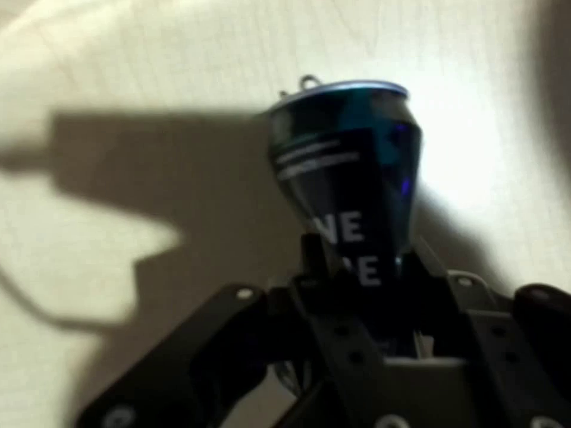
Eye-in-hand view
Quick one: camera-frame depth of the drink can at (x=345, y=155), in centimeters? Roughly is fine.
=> roughly 13cm
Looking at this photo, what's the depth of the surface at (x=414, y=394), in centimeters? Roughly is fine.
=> roughly 9cm
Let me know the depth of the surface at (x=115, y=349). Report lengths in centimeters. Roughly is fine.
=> roughly 22cm
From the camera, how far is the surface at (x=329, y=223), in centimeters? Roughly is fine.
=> roughly 14cm
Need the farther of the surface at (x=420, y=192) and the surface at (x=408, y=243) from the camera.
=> the surface at (x=420, y=192)
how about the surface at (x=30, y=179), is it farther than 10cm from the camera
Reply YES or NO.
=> YES
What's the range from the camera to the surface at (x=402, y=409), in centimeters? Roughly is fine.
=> roughly 7cm
